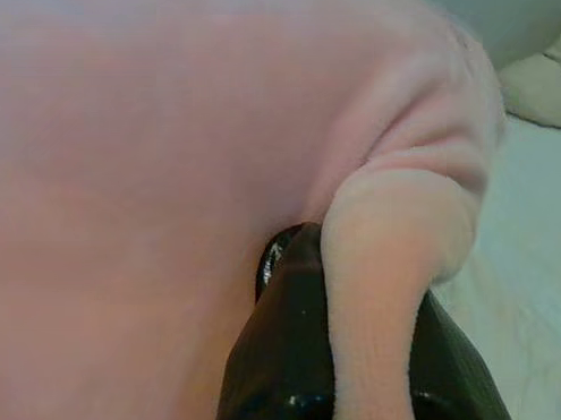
Question: Which one is less deep in the scene, the point at x=388, y=328 or the pillow @ x=166, y=169?
Answer: The point at x=388, y=328.

Question: Depth to the point at x=330, y=126, please.
Answer: Approx. 104 millimeters.

Question: Estimate how far the point at x=203, y=104 lies from the pillow @ x=166, y=169 in the physical scene.
Answer: Approx. 16 millimeters.

Question: Of the point at x=537, y=301 and the point at x=155, y=339, which is a longer way from the camera?
Answer: The point at x=537, y=301.

Question: Can you estimate how far the point at x=330, y=126 is from the point at x=155, y=339?
Answer: Approx. 58 millimeters.

Question: The point at x=135, y=405: more than 40 millimeters from the lens or not?
Answer: Yes.

Question: Between the point at x=388, y=328 and the point at x=537, y=301, what's the distance?
Answer: Approx. 449 millimeters.

